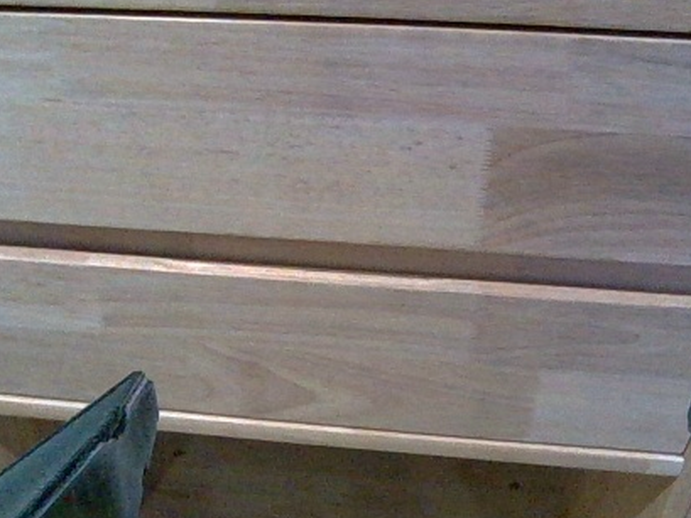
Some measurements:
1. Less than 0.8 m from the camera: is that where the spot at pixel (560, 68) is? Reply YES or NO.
YES
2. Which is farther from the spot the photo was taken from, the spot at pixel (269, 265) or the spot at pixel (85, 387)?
The spot at pixel (85, 387)
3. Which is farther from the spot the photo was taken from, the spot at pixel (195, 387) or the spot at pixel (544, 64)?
The spot at pixel (195, 387)
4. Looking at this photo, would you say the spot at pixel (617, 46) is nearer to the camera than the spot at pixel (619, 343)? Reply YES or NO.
YES
